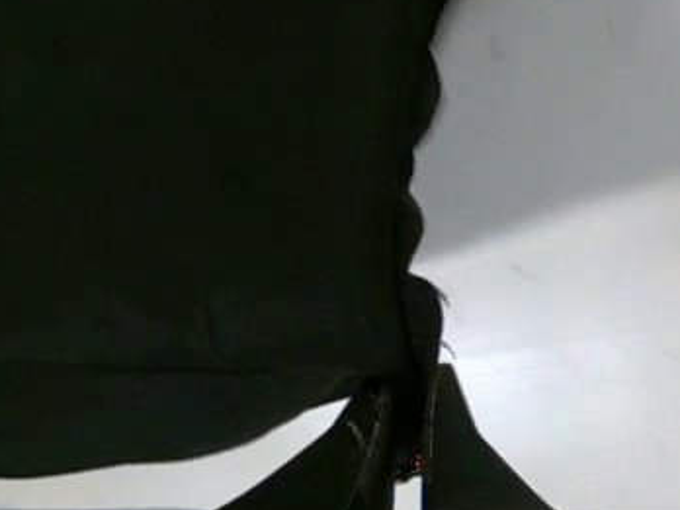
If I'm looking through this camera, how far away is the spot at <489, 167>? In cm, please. Roughly 32.5 cm.
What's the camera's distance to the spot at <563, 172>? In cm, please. Looks like 31.5 cm.
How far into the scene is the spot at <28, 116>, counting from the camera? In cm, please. Looks like 34.1 cm.
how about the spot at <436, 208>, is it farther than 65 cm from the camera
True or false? False.
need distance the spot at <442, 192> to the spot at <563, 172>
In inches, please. Looks like 2.1 in.
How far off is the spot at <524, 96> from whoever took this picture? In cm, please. That's 31.0 cm.
